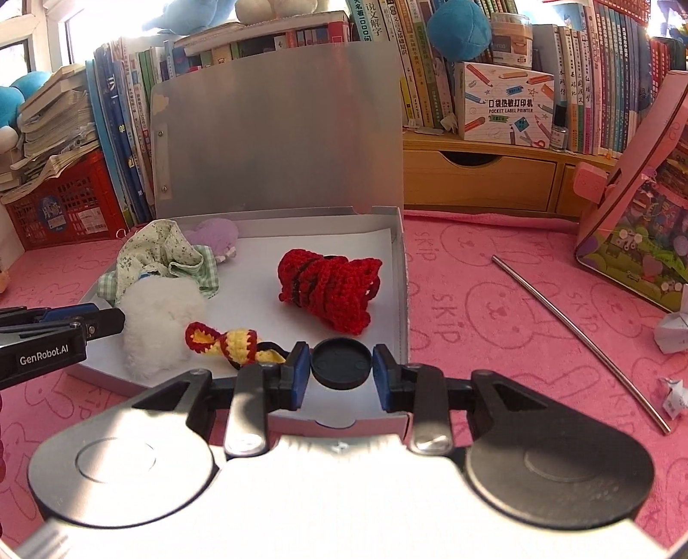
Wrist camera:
> Report the depth value at the point at x=411, y=82. Tell me briefly.
It's 35.0 centimeters away.
> depth of the point at x=214, y=237
Tell me briefly.
31.6 centimeters.
> Say how far the point at x=433, y=48 is from the point at x=240, y=214. Tell me briefly.
That's roughly 31.5 centimeters.
